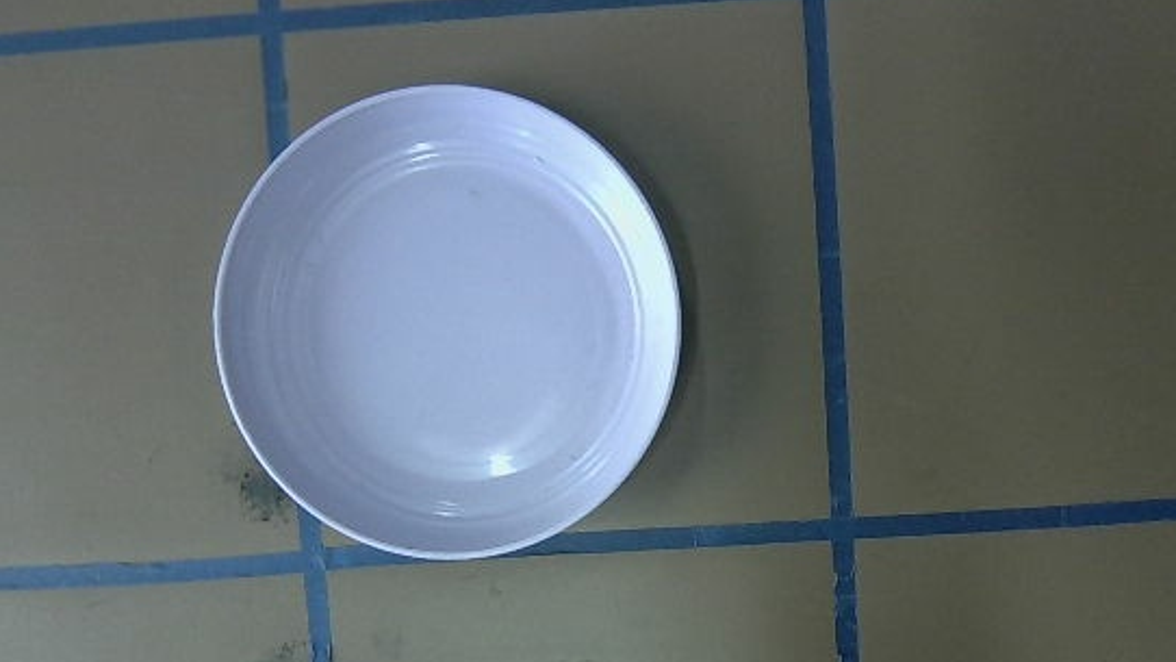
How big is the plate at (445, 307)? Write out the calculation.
Real size ≈ 19.7 cm
Edge pixels: (446, 87), (446, 556)
Size in pixels = 556 - 87 = 469 px
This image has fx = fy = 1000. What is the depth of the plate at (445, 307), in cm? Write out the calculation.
Depth = focal length × real size / size in pixels = 1000 × 19.7 / 469 = 42.0 cm
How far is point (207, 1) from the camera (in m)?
0.44
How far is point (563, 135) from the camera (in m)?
0.42
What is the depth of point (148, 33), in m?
0.45
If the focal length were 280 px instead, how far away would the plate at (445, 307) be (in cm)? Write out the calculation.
Depth = focal length × real size / size in pixels = 280 × 19.7 / 469 = 11.8 cm
